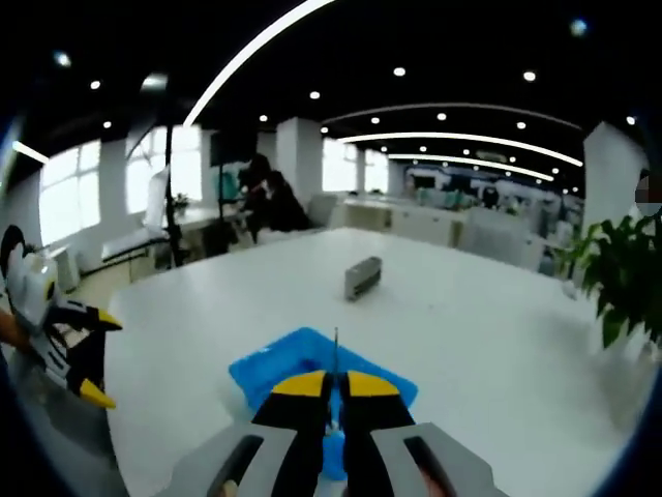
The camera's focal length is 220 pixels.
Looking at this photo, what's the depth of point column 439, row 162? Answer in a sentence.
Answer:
Measured from the camera, point column 439, row 162 is 4.4 m away.
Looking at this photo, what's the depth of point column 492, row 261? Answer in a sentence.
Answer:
Measured from the camera, point column 492, row 261 is 0.7 m away.
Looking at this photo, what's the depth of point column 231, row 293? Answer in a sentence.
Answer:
Measured from the camera, point column 231, row 293 is 0.5 m away.
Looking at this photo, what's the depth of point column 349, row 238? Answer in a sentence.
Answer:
Measured from the camera, point column 349, row 238 is 1.0 m away.
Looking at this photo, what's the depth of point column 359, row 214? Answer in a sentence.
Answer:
Measured from the camera, point column 359, row 214 is 3.3 m away.
